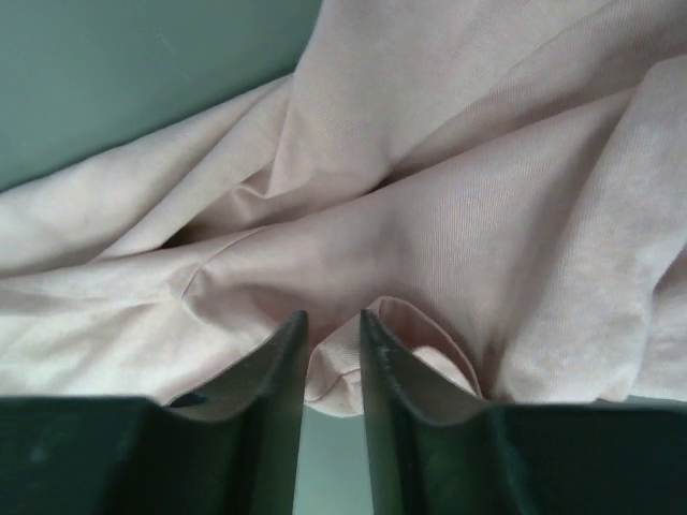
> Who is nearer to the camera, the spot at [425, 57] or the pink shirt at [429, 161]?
The spot at [425, 57]
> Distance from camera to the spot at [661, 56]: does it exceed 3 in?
Yep
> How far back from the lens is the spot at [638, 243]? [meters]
0.116 m
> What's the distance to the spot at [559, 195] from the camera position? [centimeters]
13.2 cm
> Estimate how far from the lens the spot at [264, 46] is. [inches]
5.7 in
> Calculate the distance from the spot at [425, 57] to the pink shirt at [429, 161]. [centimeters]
3.4 cm
